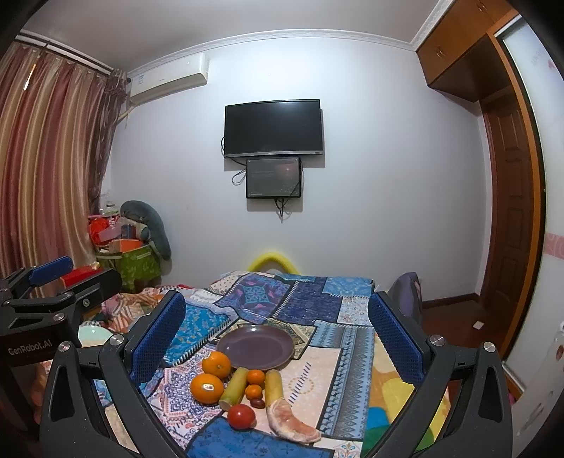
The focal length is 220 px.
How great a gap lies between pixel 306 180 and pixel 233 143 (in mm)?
602

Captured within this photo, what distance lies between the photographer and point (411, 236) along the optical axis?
59.10 inches

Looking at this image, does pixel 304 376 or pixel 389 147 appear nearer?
pixel 304 376

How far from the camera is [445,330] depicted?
3.986ft

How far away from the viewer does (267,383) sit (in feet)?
1.162

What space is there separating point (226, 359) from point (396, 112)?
6.261ft

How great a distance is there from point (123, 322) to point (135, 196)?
141.5 centimetres

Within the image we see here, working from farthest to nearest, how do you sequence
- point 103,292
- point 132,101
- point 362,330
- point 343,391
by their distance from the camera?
point 132,101 → point 362,330 → point 343,391 → point 103,292

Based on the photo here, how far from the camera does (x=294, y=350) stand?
18.66 inches

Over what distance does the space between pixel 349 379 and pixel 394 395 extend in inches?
4.37

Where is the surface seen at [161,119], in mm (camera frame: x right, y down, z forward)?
(-1044, -1042, 1604)

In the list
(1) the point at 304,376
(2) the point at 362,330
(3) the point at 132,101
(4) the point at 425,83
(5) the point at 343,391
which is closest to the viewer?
(5) the point at 343,391

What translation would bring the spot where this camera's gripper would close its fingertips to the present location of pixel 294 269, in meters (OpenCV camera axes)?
(0.147, 0.240, 1.524)

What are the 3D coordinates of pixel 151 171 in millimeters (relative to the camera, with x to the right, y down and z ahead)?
(-1112, -558, 1673)

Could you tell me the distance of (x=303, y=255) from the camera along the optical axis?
1.633 metres

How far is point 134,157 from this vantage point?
5.508ft

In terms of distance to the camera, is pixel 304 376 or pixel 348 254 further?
pixel 348 254

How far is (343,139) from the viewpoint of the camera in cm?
146.5

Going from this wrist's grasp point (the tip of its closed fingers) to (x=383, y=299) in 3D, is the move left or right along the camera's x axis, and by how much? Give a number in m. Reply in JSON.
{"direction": "right", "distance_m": 0.055}

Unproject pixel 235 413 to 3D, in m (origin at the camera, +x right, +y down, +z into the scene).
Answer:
(-0.065, 0.294, 0.261)

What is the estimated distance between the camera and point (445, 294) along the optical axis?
154.2cm

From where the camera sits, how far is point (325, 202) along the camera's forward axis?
155.1cm

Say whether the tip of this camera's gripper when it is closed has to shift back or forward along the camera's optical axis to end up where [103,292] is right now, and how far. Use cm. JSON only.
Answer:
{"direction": "back", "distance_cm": 2.9}

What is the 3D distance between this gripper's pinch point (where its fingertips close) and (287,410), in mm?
296

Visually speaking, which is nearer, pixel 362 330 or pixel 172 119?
pixel 362 330

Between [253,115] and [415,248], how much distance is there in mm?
1646

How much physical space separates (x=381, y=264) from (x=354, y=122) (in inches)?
44.12
